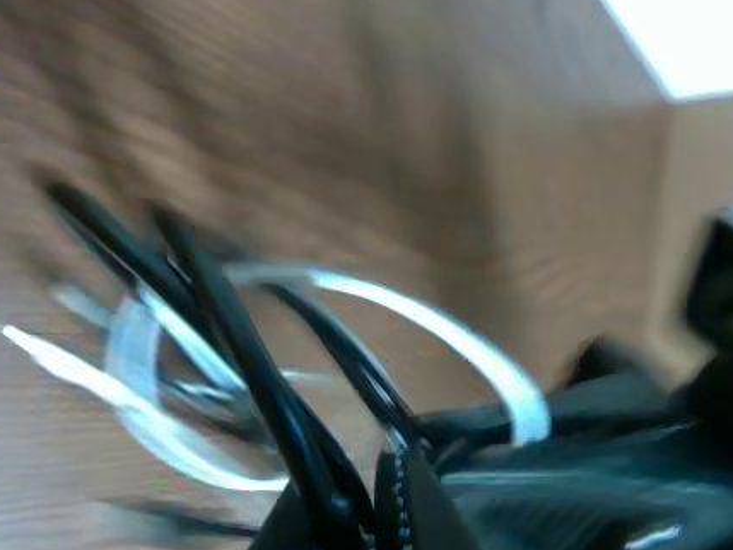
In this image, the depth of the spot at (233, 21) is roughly 28 centimetres.
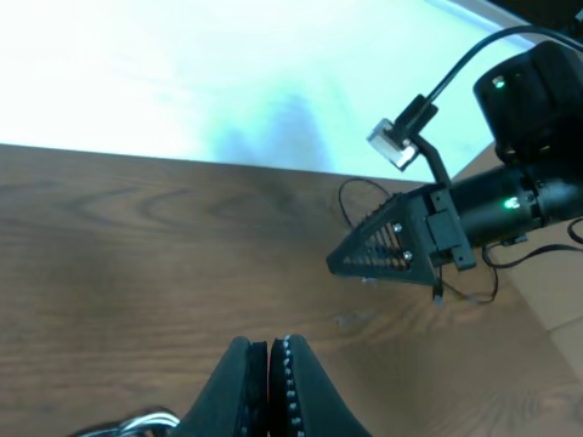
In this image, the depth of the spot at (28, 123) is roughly 49 centimetres.
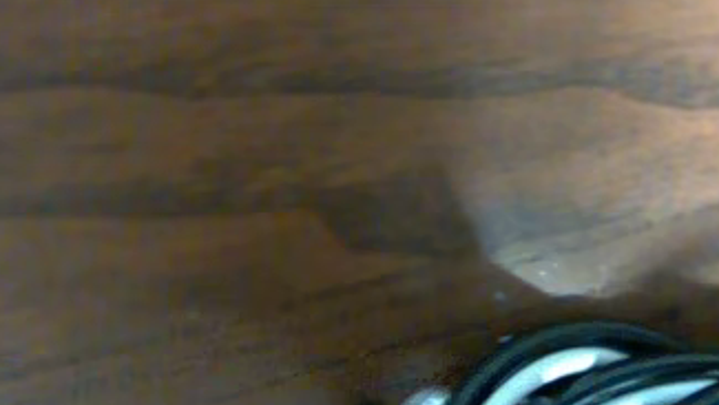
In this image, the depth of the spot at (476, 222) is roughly 10 centimetres.
